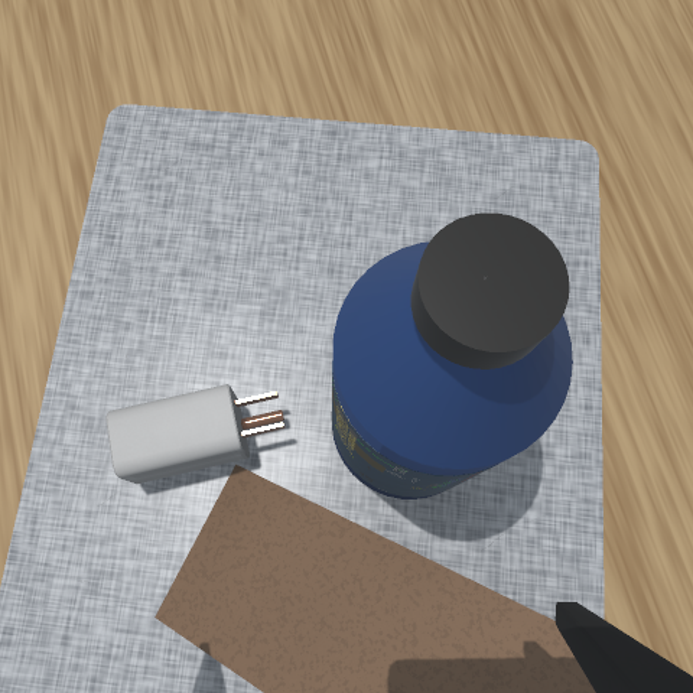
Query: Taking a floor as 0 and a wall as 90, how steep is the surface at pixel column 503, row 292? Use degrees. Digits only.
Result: 0
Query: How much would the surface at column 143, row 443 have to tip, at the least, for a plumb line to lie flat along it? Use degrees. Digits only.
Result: 90
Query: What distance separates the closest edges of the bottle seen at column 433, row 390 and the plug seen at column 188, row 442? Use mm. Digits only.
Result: 19
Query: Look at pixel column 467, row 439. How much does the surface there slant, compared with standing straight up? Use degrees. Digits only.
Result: 31
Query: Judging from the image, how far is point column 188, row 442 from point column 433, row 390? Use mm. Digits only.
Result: 124
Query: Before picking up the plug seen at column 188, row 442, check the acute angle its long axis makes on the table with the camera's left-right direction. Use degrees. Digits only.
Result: 14
